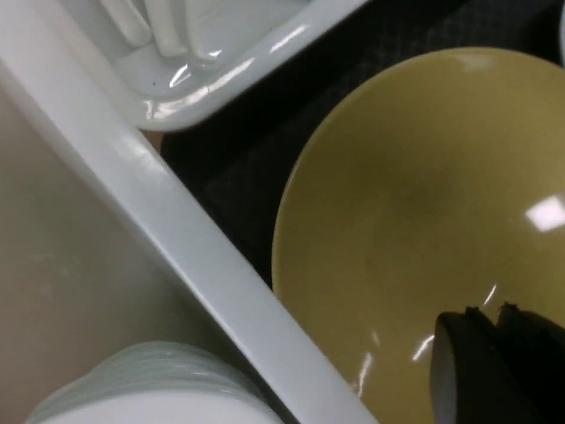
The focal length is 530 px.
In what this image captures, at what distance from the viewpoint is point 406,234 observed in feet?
1.091

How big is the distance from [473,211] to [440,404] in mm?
246

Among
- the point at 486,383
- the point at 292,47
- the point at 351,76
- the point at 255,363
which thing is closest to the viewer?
the point at 486,383

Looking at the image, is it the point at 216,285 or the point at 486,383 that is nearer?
the point at 486,383

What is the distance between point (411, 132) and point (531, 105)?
0.068 m

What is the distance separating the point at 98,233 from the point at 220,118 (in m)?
0.100

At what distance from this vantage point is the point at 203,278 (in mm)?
185

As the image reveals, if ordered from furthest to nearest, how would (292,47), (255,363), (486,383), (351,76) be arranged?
1. (351,76)
2. (292,47)
3. (255,363)
4. (486,383)

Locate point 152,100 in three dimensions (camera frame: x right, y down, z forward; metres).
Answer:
(-0.060, -0.052, 0.249)

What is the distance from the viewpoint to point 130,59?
0.328 meters

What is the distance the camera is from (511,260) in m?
0.337

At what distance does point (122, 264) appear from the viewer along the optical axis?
0.316 m

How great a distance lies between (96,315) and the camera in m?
0.313

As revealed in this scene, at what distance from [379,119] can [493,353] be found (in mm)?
204

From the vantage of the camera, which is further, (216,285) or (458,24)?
(458,24)

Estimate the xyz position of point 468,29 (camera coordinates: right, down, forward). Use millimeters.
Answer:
(131, -129, 376)

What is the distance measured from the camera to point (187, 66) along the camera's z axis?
332mm

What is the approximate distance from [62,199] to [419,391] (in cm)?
23.8

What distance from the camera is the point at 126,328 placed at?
312 millimetres

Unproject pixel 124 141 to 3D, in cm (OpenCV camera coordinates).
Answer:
(-5.5, -2.5, 18.8)

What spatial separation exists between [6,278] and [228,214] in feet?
0.433

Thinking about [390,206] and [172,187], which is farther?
[390,206]

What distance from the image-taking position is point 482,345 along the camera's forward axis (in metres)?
0.099
